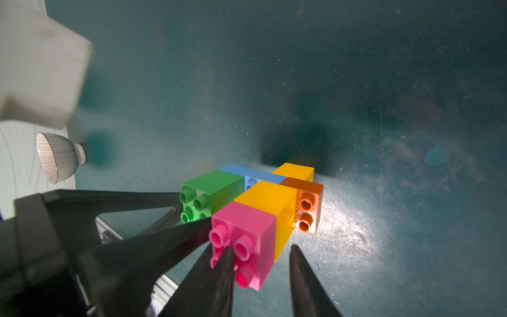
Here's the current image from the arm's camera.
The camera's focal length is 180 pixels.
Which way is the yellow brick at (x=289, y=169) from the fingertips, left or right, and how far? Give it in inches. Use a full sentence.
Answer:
The horizontal offset in the image from the tool tip to the yellow brick at (x=289, y=169) is 1 in to the right.
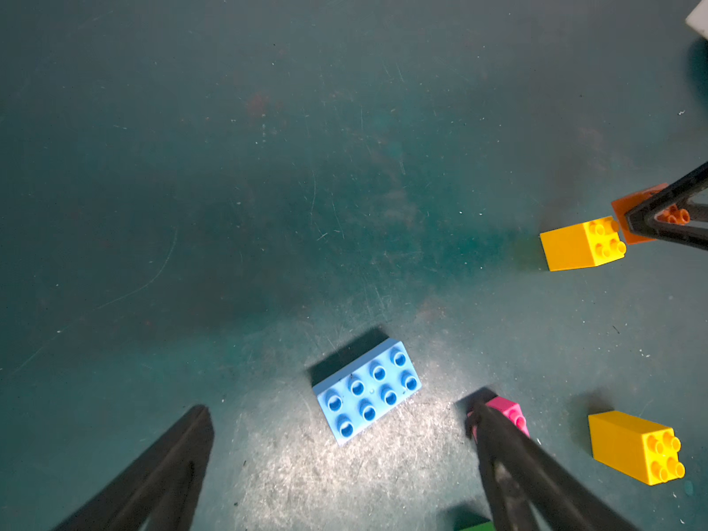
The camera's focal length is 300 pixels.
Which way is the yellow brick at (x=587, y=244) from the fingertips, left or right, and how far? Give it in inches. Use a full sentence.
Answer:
The horizontal offset in the image from the tool tip to the yellow brick at (x=587, y=244) is 7 in to the right.
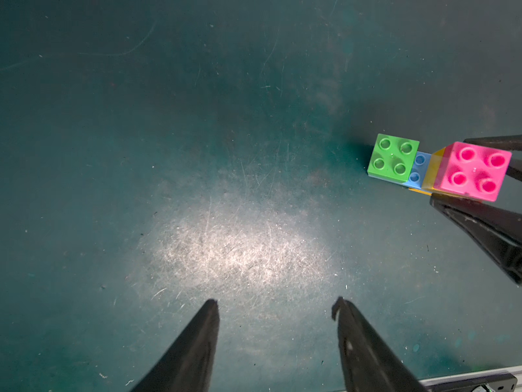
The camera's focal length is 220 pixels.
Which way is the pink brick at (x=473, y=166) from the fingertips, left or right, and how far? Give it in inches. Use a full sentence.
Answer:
The horizontal offset in the image from the tool tip to the pink brick at (x=473, y=166) is 5 in to the right.
